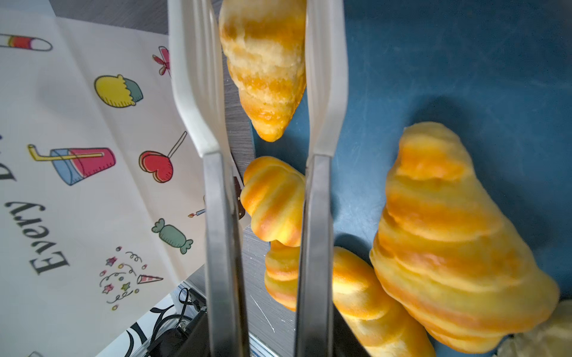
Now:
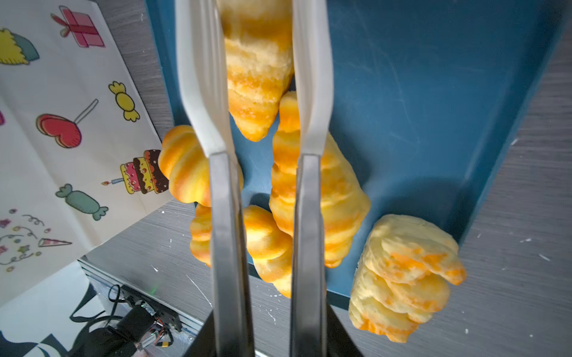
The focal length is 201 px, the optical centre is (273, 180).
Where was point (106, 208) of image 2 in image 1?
[191, 241]
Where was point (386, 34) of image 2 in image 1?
out of view
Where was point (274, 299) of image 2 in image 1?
hidden
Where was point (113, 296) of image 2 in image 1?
[183, 298]
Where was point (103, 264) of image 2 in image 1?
hidden
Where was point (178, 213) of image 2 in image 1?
[248, 236]
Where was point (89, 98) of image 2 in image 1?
[180, 131]
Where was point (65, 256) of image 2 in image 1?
[157, 293]
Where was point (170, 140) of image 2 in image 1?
[254, 174]
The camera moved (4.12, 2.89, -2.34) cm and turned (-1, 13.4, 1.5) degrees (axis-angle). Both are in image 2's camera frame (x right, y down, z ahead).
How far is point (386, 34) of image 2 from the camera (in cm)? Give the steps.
Match in image 1: out of view, so can't triangulate
Depth ≈ 12.7 cm
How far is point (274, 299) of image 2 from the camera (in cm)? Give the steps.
Match in image 1: hidden, so can't triangulate
Depth ≈ 30.2 cm
